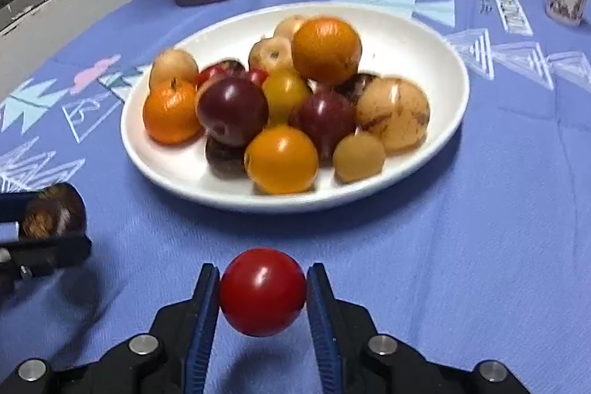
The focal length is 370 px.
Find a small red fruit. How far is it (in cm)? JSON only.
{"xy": [262, 294], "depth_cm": 11.2}
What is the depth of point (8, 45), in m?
1.080
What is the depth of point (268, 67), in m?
0.274
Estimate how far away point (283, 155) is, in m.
0.191
